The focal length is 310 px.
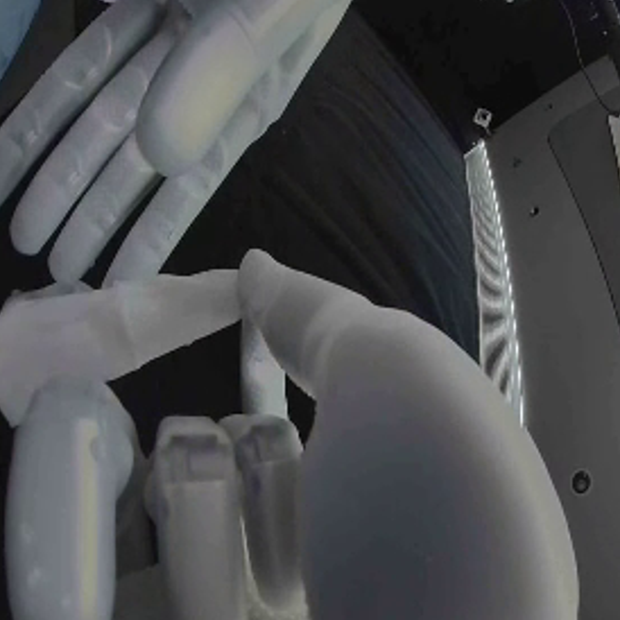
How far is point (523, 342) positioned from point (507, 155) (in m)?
1.369

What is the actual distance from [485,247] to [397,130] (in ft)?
2.799

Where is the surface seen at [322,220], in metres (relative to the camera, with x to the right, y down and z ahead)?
(0.043, -0.247, 1.043)

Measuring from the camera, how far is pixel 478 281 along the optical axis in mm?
1789

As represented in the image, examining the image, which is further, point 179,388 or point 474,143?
point 474,143

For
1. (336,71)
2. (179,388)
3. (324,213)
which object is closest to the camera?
(179,388)

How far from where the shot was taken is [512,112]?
2115 mm

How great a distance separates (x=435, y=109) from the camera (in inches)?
92.40

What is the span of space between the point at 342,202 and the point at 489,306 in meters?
1.085

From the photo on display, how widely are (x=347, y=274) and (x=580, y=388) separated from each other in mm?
1124

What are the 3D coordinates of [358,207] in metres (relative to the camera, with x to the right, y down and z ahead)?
(0.192, -0.334, 1.204)

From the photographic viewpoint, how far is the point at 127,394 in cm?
51.0

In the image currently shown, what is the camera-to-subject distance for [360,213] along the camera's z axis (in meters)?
1.198

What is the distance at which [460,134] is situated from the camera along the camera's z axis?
2414 mm

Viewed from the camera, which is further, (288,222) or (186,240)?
(288,222)

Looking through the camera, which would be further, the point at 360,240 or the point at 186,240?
the point at 360,240

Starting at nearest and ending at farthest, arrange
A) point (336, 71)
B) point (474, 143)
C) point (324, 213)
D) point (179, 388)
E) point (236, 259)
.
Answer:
1. point (179, 388)
2. point (236, 259)
3. point (324, 213)
4. point (336, 71)
5. point (474, 143)

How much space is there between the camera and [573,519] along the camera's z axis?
800 mm

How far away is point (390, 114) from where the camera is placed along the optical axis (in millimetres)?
1673

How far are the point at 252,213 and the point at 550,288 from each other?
153.5 centimetres

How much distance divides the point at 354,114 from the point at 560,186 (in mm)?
1327

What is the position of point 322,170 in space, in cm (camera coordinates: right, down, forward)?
(4.6, -42.1, 112.2)

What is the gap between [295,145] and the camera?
106.1cm
